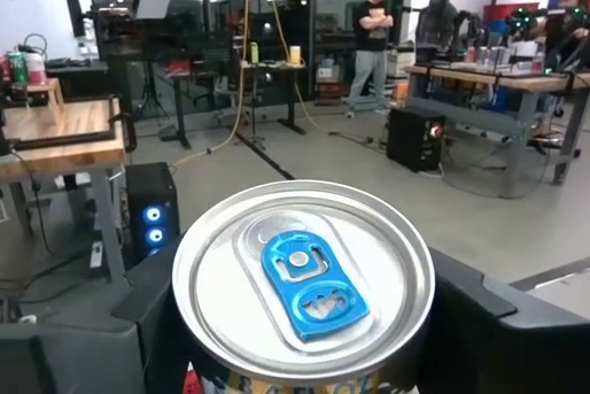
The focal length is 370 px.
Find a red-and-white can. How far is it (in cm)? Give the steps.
Pixel: (35, 61)
Opposite edges: (33, 53), (38, 84)
Size in the image = √((38 − 33)² + (84 − 53)²) = 31 px
True size ≈ 12.6 cm
Distance from the camera = focal length × true size / size in the image = 370 × 12.6 / 31 = 150.4 cm
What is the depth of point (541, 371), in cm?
5.2
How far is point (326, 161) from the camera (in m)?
3.486
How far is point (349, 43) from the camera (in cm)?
463.4
